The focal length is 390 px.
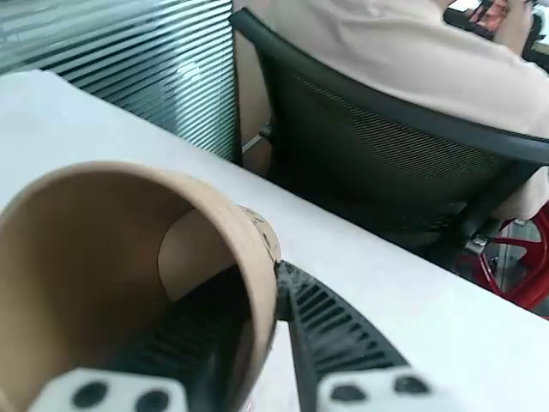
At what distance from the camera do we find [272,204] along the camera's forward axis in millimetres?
521

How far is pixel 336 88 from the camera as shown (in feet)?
1.753

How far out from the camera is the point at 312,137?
2.188 feet

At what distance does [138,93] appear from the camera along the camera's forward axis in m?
0.912

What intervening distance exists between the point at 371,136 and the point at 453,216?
0.211 metres

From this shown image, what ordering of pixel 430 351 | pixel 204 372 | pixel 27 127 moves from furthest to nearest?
pixel 27 127 → pixel 430 351 → pixel 204 372

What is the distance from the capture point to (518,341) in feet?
1.400

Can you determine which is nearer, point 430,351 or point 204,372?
point 204,372

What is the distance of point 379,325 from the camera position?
419 mm

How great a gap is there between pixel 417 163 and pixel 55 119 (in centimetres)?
54.6

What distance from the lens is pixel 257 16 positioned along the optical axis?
62.8 centimetres

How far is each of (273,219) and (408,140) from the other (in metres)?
0.218

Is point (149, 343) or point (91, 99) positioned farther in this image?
point (91, 99)

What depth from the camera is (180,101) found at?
1.025 metres

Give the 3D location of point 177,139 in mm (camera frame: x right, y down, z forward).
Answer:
(-141, -93, 593)

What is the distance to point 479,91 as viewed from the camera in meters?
0.485

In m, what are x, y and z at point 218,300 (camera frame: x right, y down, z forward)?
(-0.015, 0.028, 0.110)

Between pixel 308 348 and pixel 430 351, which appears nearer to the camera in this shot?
pixel 308 348

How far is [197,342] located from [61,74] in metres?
0.818

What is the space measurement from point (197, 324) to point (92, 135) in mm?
557

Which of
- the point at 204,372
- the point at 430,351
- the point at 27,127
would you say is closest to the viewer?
the point at 204,372

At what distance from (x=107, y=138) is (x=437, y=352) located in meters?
0.516

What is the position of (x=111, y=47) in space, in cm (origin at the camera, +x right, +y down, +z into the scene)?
(-33.0, -31.9, 81.4)
